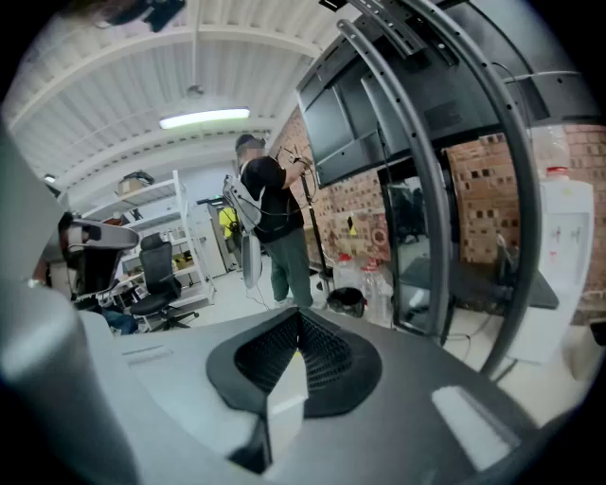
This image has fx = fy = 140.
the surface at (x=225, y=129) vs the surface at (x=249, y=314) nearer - the surface at (x=249, y=314)
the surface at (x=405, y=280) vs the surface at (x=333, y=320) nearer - the surface at (x=333, y=320)
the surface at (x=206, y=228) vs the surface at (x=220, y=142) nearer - the surface at (x=220, y=142)
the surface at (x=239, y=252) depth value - 3.15 m
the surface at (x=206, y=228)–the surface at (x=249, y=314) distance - 2.52 m
